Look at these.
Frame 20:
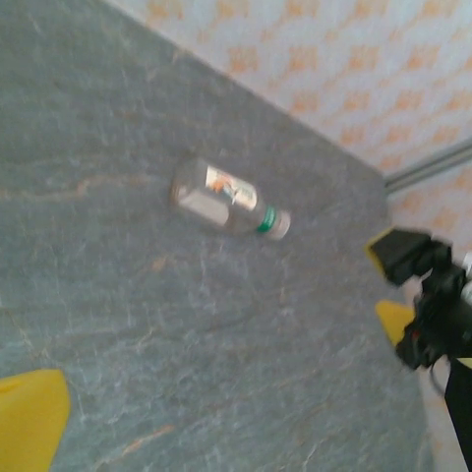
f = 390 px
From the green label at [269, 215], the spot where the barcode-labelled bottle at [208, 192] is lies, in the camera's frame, 2.8 in to the left, 0.9 in up and 2.8 in back.
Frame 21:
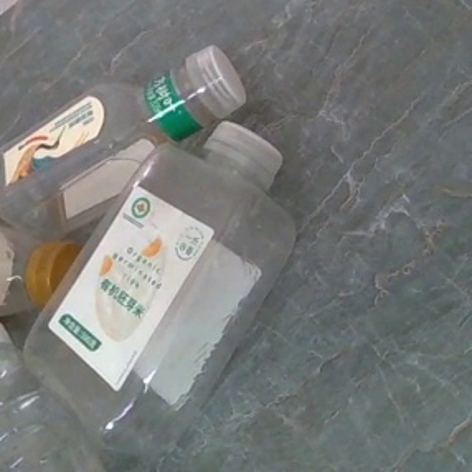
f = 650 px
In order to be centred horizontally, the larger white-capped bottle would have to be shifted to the right.
